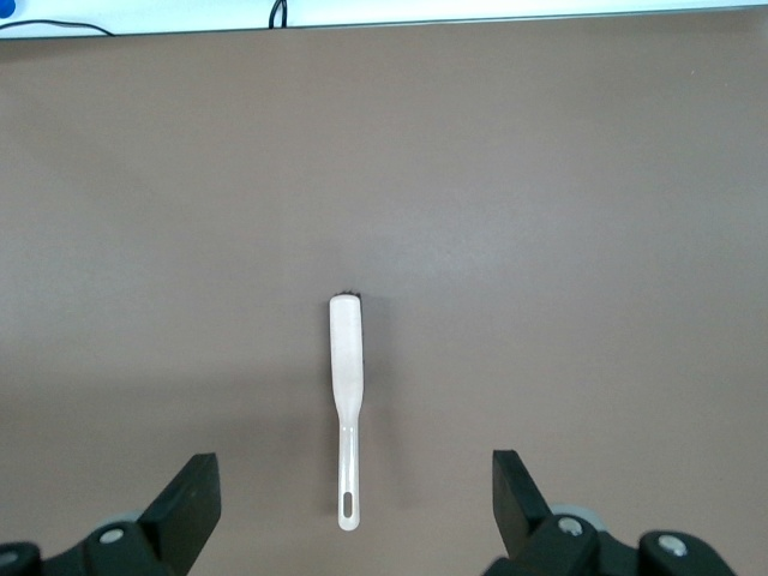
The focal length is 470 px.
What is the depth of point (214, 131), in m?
0.623
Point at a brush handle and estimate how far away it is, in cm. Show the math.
Position in the image: (348, 431)
Endpoints: (349, 424), (349, 529)
Size in pixels = 529 - 424 = 105 px
True size ≈ 12.0 cm
Depth = focal length * true size / size in pixels = 470 * 12.0 / 105 = 53.7 cm
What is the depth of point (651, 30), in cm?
62.5
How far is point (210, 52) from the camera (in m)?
0.625
